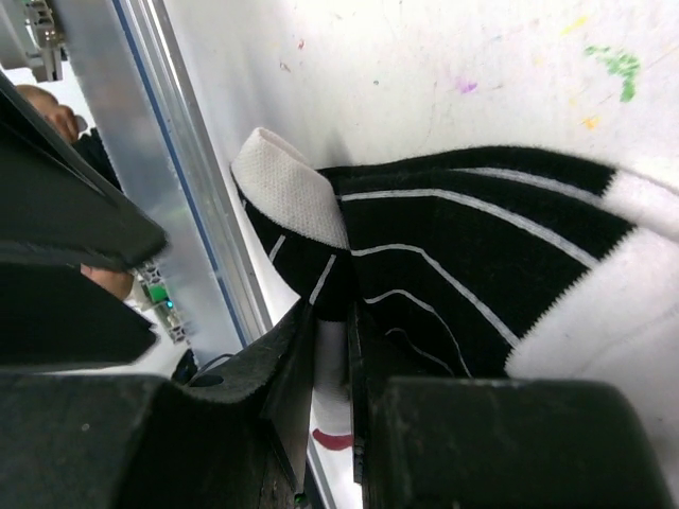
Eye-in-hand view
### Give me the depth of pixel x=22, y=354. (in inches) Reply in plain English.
The depth of pixel x=22, y=354 is 4.7 inches.

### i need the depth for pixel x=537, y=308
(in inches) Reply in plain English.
The image puts pixel x=537, y=308 at a depth of 2.7 inches.

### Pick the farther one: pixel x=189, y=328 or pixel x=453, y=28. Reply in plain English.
Of pixel x=189, y=328 and pixel x=453, y=28, the more distant from the viewpoint is pixel x=189, y=328.

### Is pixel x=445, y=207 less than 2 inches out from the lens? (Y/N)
N

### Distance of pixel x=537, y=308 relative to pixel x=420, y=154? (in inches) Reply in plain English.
Between pixel x=420, y=154 and pixel x=537, y=308, the distance is 2.0 inches.

